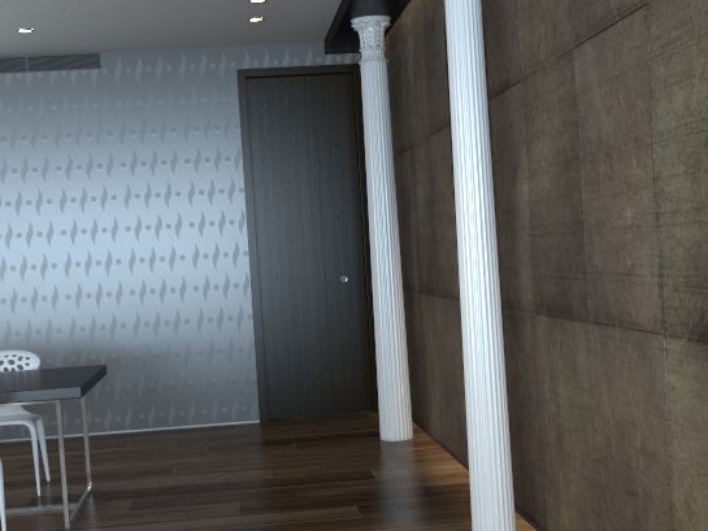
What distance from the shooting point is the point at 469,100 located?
4.96m

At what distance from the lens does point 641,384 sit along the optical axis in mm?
3755

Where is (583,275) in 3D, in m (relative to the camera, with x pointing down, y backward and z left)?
(0.04, -4.29, -0.85)

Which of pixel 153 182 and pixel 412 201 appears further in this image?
pixel 153 182

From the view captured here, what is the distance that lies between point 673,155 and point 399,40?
502 centimetres

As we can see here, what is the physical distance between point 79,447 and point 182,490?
2.11 meters

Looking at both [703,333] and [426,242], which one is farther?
[426,242]

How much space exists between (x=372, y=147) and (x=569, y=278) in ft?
11.8

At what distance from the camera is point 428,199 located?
7450 millimetres

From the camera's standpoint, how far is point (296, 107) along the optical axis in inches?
366

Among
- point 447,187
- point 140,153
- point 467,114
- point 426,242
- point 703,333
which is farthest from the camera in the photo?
point 140,153

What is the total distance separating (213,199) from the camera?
9.14 metres

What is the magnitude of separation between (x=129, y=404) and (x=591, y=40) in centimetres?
596

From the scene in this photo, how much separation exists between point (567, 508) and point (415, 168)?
3.61m

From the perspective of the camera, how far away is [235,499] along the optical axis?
6282mm

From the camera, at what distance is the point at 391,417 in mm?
7888

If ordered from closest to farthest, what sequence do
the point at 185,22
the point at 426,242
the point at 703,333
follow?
the point at 703,333, the point at 426,242, the point at 185,22

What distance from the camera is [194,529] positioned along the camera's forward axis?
18.5 feet

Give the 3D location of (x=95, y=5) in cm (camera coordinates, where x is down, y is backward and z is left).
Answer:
(-167, -743, 166)

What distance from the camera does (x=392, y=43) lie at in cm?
849

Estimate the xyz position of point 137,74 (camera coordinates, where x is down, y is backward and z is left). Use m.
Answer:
(-1.50, -9.06, 1.70)

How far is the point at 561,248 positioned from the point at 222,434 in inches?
185
